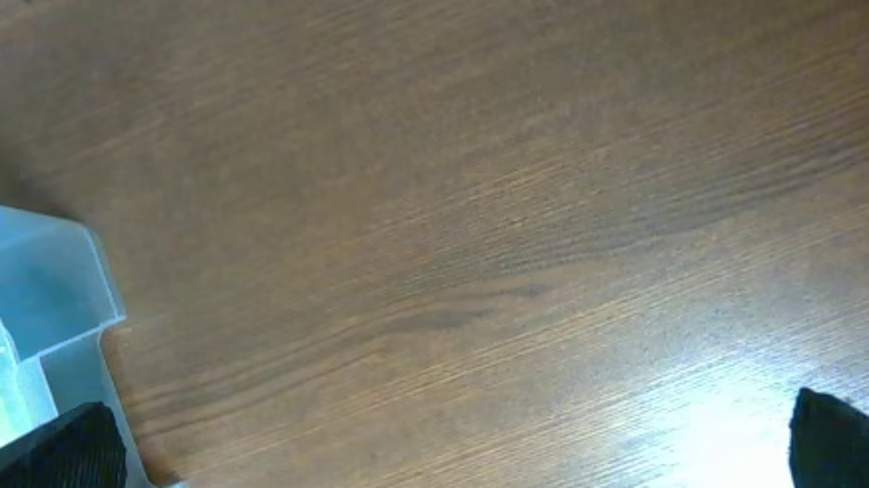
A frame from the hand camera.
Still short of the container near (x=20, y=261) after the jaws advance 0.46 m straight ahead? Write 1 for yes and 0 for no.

0

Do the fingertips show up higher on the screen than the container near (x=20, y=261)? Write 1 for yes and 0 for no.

0

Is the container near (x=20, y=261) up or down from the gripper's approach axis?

down

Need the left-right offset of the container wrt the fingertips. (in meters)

left by 0.190

